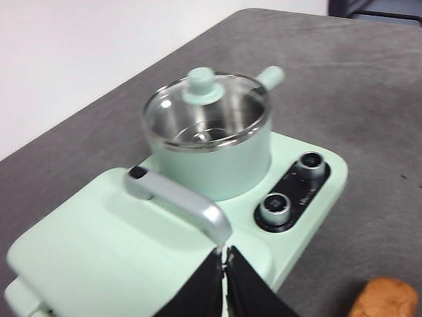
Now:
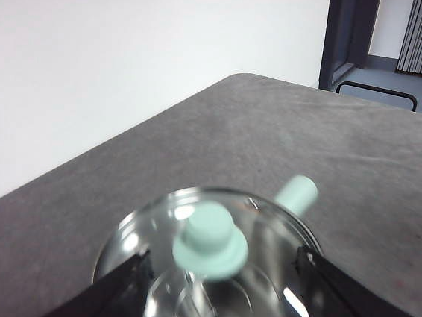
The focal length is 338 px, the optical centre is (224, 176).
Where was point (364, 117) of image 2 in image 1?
[349, 33]
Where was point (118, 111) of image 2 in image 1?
[144, 49]
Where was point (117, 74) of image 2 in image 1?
[140, 18]
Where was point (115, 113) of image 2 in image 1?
[142, 51]
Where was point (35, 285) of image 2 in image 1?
[104, 161]
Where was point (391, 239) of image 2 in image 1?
[351, 115]
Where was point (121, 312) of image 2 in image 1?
on the gripper
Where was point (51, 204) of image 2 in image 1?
[105, 117]
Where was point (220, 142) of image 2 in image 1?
[226, 65]
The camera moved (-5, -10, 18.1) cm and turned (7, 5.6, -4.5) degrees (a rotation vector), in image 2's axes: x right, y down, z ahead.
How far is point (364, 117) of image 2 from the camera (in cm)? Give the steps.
Same point in image 1: (349, 33)
Lens distortion: small
With the camera's turn undone = (349, 33) rotated by (-7, -5.6, 4.5) degrees = (317, 91)
Parallax in x = 317 - 364 = -47 px
Pixels from centre = 317 - 224 = 93 px
Depth = (focal length × move right - pixels from centre × move ahead) / parallax = (338 × (-5) - 93 × 18.1) / (-47) = (-1690 - 1683.3) / (-47) = -3373.3 / (-47) = 71.8 cm
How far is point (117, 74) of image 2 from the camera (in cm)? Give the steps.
Same point in image 1: (140, 18)
Lens distortion: small
With the camera's turn undone = (140, 18) rotated by (-7, -5.6, 4.5) degrees = (120, 55)
Parallax in y = 55 - 74 = -19 px
Pixels from centre = 55 - 176 = -121 px
Depth = (focal length × move down - pixels from centre × move ahead) / parallax = (338 × (-10) - (-121) × 18.1) / (-19) = (-3380 - (-2190.1)) / (-19) = -1189.9 / (-19) = 62.6 cm
